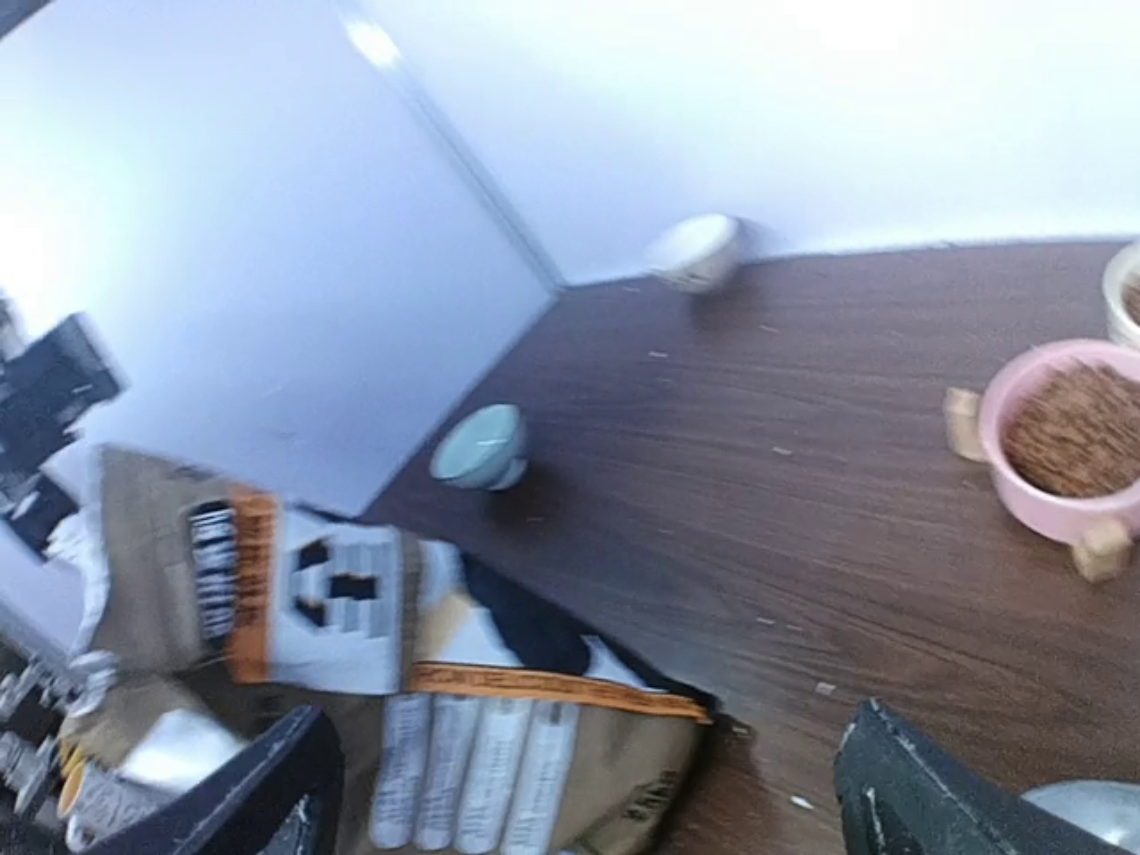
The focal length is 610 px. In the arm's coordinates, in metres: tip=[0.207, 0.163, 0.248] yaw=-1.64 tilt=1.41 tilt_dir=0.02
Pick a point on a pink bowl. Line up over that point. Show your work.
Pink bowl: pixel (1058, 517)
Where the gripper would land: below the picture
Error right in the picture ≈ 0.166 m
Error up in the picture ≈ 0.125 m
Picture right, in the arm's axes = (cos(yaw), sin(yaw)) = (cos(-1.64), sin(-1.64)) = (-0.069, -0.998)
Picture up, in the arm's axes = (-sin(yaw), cos(yaw)) = (0.998, -0.069)
Move = error right × picture right + error up × picture up = 0.166 × (-0.069, -0.998) + 0.125 × (0.998, -0.069) = (0.113, -0.174) m
New position = tip + move = (0.207, 0.163) + (0.113, -0.174) = (0.320, -0.011) m
Length of the move = √(0.113² + (-0.174)²) = 0.207 m
Lined up to begin with (within 0.02 m)? 0.207 ≥ 0.02, so no
